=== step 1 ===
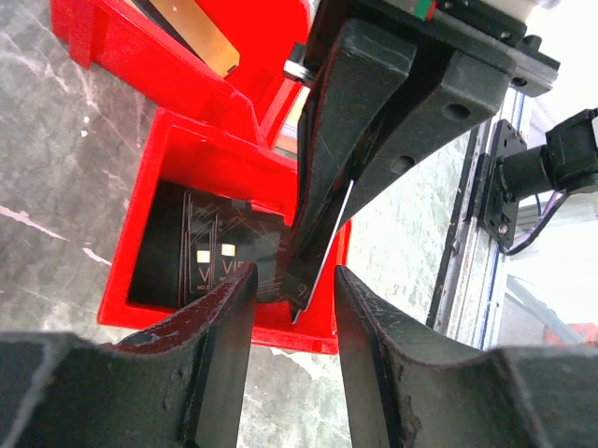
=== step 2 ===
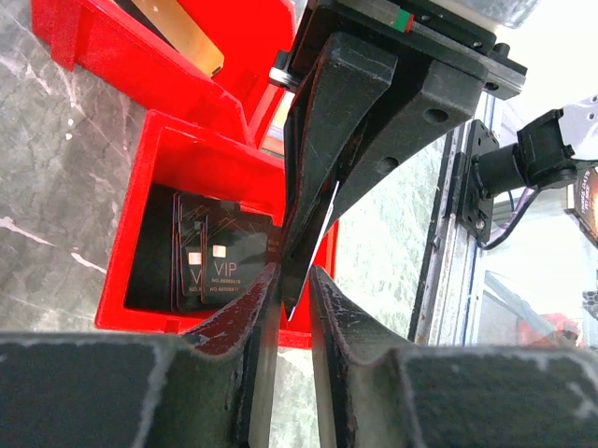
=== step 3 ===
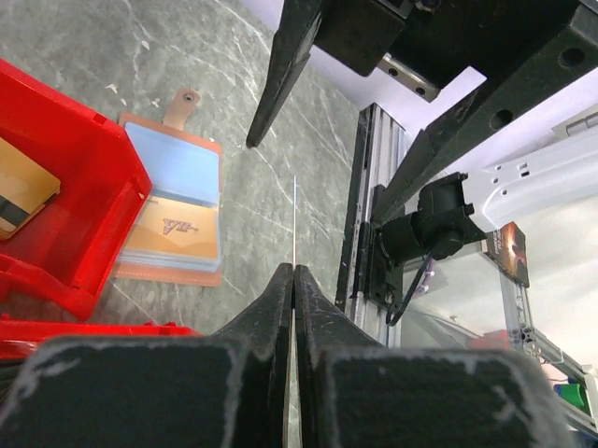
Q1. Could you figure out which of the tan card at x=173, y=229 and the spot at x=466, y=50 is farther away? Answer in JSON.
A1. {"answer": "tan card at x=173, y=229"}

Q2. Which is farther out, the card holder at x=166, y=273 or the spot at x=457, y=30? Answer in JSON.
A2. {"answer": "card holder at x=166, y=273"}

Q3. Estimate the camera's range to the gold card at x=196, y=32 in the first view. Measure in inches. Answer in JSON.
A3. {"answer_in": 11.7}

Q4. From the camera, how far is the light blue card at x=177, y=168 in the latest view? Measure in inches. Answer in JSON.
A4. {"answer_in": 13.9}

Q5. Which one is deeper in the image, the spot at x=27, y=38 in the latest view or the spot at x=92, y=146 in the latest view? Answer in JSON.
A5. {"answer": "spot at x=27, y=38 in the latest view"}

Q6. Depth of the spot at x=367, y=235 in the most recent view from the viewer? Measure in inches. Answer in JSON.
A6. {"answer_in": 20.8}

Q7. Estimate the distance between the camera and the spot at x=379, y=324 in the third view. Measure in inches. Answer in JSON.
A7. {"answer_in": 19.0}

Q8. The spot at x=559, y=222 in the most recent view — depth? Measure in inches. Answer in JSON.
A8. {"answer_in": 42.2}

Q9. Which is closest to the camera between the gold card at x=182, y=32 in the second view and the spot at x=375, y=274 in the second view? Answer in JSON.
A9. {"answer": "gold card at x=182, y=32 in the second view"}

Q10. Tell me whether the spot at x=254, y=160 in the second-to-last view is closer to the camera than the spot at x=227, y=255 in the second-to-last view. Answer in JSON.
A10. {"answer": true}

